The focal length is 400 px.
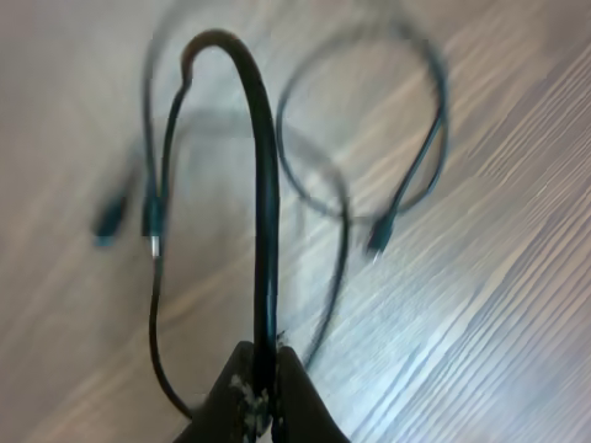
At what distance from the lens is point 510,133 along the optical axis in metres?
0.33

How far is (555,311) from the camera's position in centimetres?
35.1

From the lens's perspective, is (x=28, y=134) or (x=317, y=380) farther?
(x=317, y=380)

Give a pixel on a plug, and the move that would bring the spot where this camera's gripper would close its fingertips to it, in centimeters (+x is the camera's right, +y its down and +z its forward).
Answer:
(378, 238), offset (7.1, -2.1, 22.4)

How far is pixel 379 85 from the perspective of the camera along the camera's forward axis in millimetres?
310

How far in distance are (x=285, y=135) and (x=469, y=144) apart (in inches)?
5.86

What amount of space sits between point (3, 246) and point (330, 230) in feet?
0.79

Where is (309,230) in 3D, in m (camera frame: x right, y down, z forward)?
(0.010, 0.007, 0.310)

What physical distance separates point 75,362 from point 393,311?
0.811ft

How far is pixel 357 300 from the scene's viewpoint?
0.32m

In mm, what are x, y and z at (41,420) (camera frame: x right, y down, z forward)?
(-190, 149, 286)

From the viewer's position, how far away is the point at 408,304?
32.8cm

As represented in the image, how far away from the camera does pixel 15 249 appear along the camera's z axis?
274mm

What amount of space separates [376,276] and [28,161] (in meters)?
0.27

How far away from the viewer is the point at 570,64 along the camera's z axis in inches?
13.22

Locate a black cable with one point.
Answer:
(267,185)

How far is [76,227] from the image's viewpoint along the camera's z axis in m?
0.28

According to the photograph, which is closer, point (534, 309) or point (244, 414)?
point (244, 414)

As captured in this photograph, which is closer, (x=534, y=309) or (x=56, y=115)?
(x=56, y=115)
